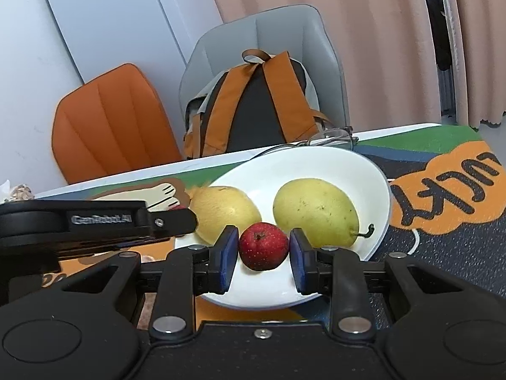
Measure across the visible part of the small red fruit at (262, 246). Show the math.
True span ≈ 2.1 cm
Opposite edges: (244, 265), (280, 229)
Span in pixels = √((280 - 244)² + (265 - 229)²) = 51 px
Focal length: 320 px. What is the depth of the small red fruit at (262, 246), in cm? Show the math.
Distance from the camera = focal length · true span / span in pixels = 320 · 2.1 / 51 = 13.2 cm
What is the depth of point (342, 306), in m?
0.07
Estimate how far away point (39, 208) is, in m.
0.11
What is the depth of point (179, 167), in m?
0.52
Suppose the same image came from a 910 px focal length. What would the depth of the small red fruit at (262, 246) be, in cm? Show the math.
Distance from the camera = focal length · true span / span in pixels = 910 · 2.1 / 51 = 37.5 cm
